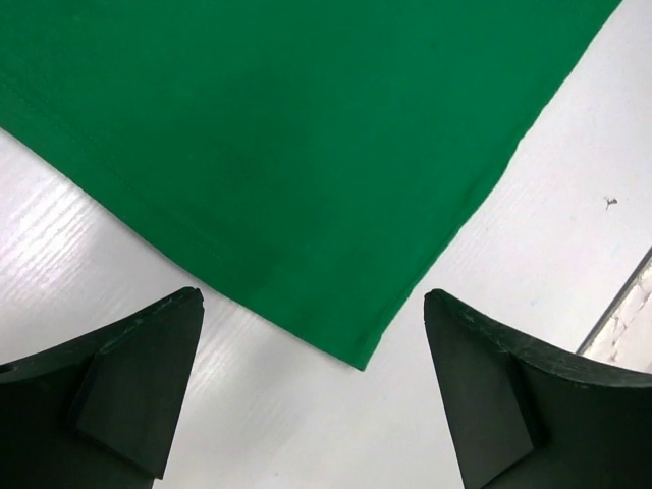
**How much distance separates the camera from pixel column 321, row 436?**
24.7 centimeters

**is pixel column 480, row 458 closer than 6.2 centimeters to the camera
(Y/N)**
N

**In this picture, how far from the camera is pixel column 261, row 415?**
22.9 centimeters

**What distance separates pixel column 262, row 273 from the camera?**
21.3 centimeters

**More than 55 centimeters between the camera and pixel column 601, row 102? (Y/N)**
N

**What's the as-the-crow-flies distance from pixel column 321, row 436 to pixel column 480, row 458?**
16.9 centimeters

